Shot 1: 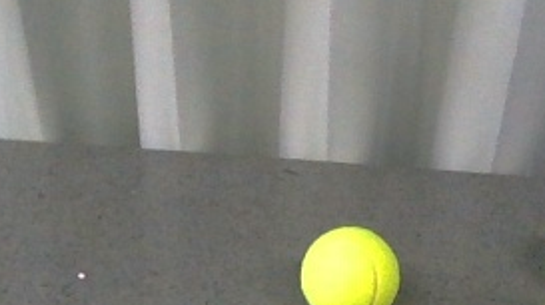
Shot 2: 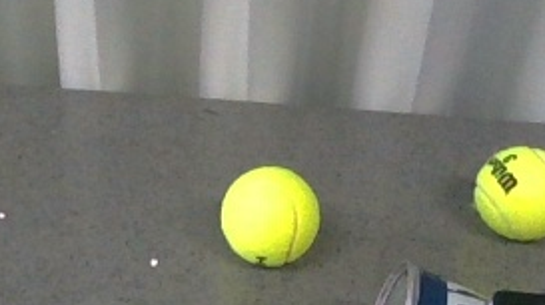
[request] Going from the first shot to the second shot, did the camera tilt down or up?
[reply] down
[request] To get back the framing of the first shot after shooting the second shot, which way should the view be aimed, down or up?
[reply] up
